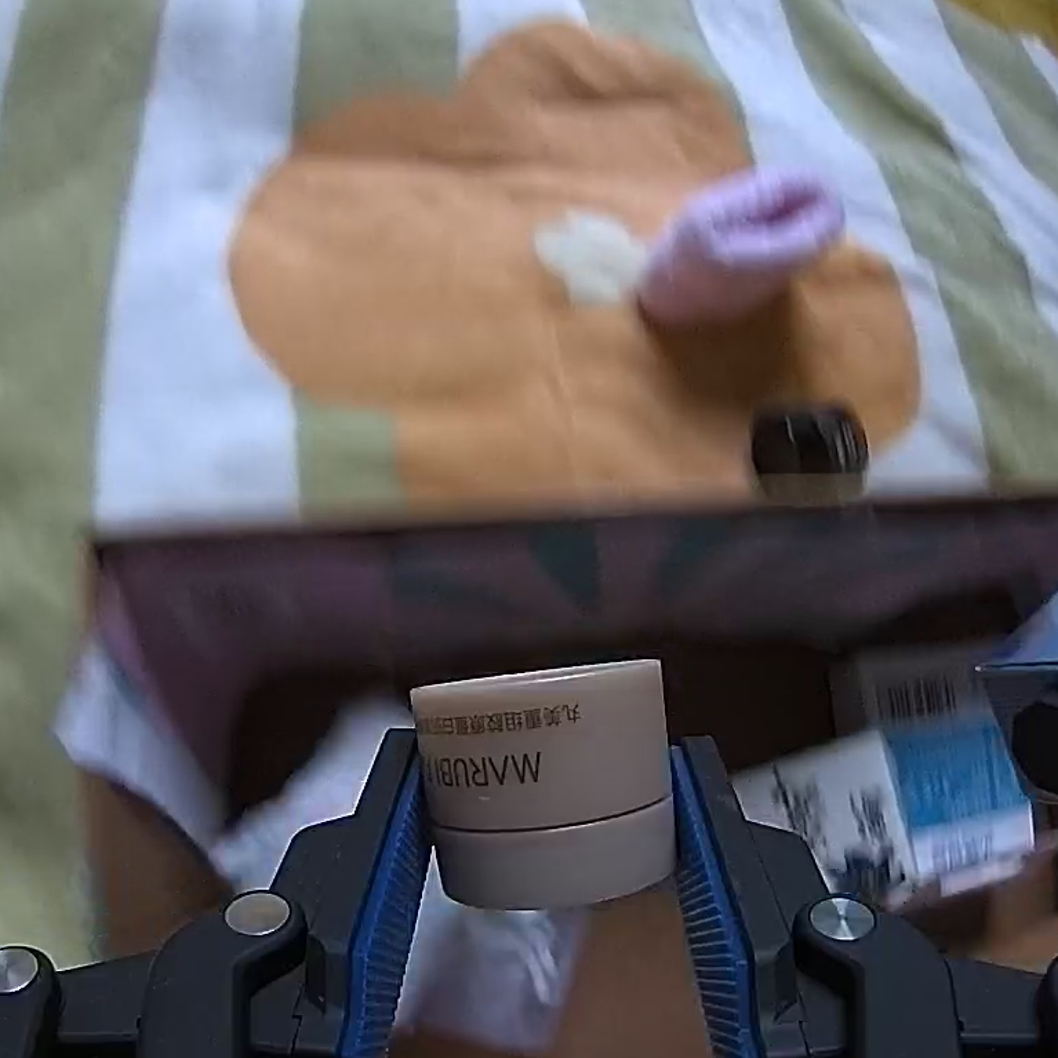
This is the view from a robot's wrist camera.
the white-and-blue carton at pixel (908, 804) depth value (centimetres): 27.5
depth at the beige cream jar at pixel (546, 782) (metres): 0.110
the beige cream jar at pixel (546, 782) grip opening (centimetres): 3.4
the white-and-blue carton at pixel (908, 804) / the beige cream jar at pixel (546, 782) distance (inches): 8.4
